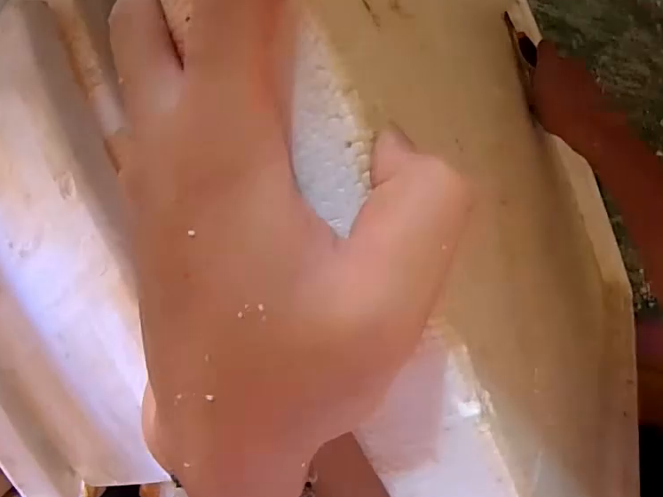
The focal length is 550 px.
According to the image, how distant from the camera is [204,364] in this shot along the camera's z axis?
136mm

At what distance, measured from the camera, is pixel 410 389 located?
152mm

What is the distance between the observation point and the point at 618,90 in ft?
1.949

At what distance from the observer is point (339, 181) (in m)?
0.139

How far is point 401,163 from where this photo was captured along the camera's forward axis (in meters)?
0.125

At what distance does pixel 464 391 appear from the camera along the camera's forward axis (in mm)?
145

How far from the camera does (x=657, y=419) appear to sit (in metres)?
0.510

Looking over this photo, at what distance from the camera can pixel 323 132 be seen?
136mm

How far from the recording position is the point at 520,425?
0.260 meters
